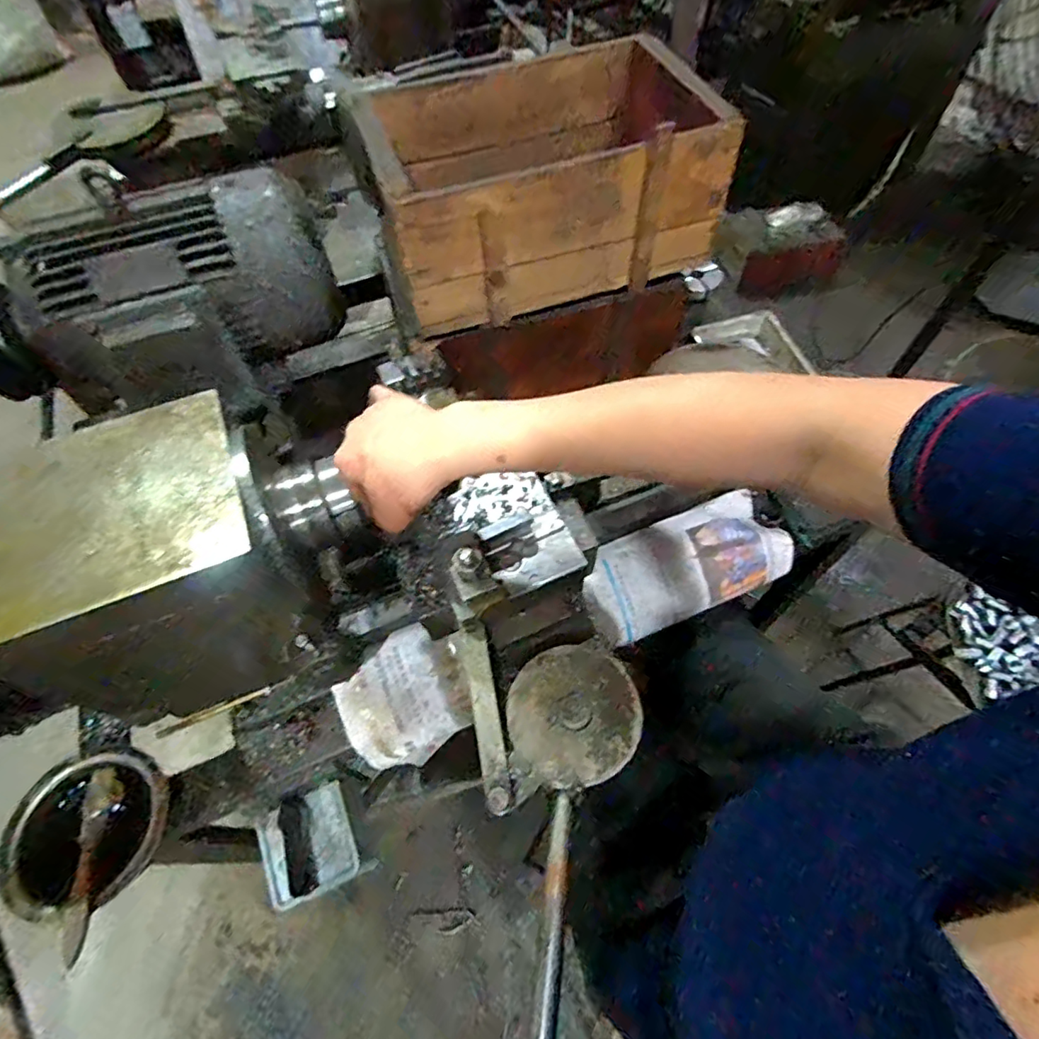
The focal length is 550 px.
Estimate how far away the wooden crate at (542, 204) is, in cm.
63.2
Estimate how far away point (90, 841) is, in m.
0.476
